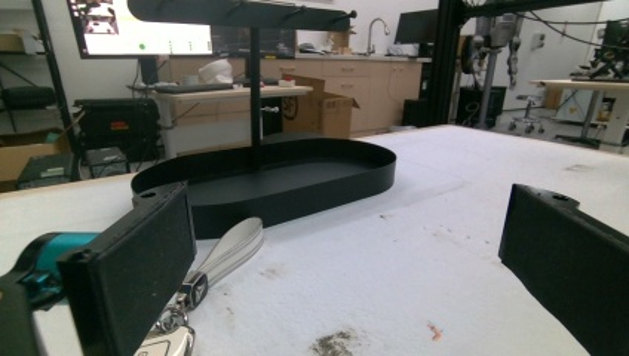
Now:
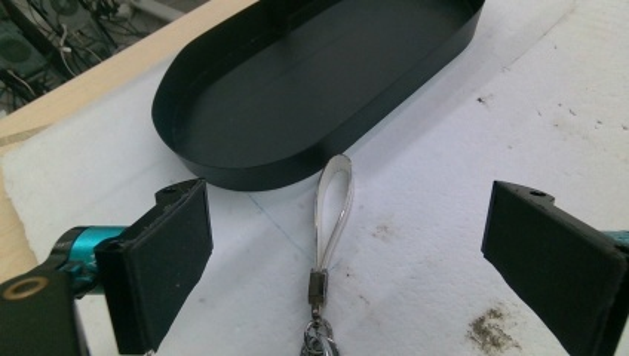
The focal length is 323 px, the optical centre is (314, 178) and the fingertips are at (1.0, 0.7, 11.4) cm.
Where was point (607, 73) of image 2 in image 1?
[479, 215]
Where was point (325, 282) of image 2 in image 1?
[201, 288]
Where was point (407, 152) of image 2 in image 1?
[313, 234]
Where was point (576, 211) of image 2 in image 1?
[436, 280]
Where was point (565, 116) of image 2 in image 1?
[443, 231]
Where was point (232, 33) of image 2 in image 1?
[218, 160]
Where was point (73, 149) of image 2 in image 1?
[59, 201]
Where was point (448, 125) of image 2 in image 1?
[352, 225]
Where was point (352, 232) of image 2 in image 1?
[244, 269]
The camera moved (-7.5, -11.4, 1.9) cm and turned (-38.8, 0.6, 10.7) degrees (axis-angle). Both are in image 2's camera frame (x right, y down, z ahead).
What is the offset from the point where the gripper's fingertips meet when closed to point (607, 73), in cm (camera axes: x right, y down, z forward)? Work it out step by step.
Same point in image 1: (479, 215)
Lens distortion: small
Without the rotation = (479, 215) rotated by (38.8, -0.6, -10.7) degrees = (491, -66)
Shift in y = -66 - 73 = -139 px
Pixels from centre = -66 - 178 = -244 px
Depth = (focal length * move down - pixels from centre * move ahead) / shift = (323 * (-11.4) - (-244) * 1.9) / (-139) = (-3682.2 - (-463.6)) / (-139) = -3218.6 / (-139) = 23.2 cm
Right of the camera: about 21.2 cm
Down from the camera: about -7.6 cm
Offset = (right, down, depth) - fingertips = (21.2, -7.6, 23.2) - (1.0, 0.7, 11.4) = (20.2, -8.3, 11.8) cm
Is that point where the fingertips would close? no
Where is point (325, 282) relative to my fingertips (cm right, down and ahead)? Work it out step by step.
Same point in image 1: (201, 288)
Lens distortion: small
Without the rotation = (201, 288) rotated by (38.8, -0.6, -10.7) degrees = (200, 82)
Shift in y = 82 - 282 = -200 px
Pixels from centre = 82 - 178 = -96 px
Depth = (focal length * move down - pixels from centre * move ahead) / shift = (323 * (-11.4) - (-96) * 1.9) / (-200) = (-3682.2 - (-182.4)) / (-200) = -3499.8 / (-200) = 17.5 cm
Right of the camera = (x - centre x) * depth / focal length = (325 - 314) * 17.5 / 323 = 0.6 cm
Down from the camera = (y - centre y) * depth / focal length = (282 - 178) * 17.5 / 323 = 5.6 cm
Offset = (right, down, depth) - fingertips = (0.6, 5.6, 17.5) - (1.0, 0.7, 11.4) = (-0.4, 4.9, 6.1) cm
Is that point where the fingertips would close? no
